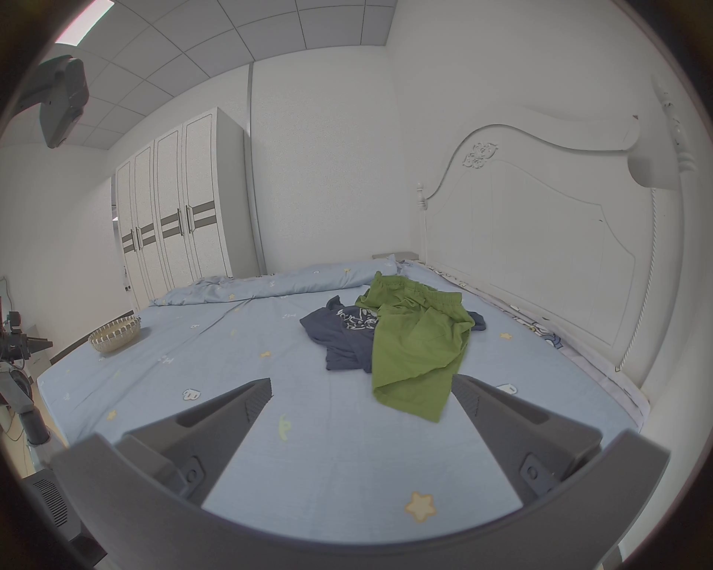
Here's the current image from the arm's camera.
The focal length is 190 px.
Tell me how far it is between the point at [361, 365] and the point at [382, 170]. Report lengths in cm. 187.0 centimeters
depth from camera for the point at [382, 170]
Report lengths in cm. 170.5 centimeters
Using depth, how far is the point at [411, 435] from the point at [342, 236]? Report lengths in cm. 181.3 centimeters
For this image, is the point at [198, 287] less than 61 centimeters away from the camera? Nope
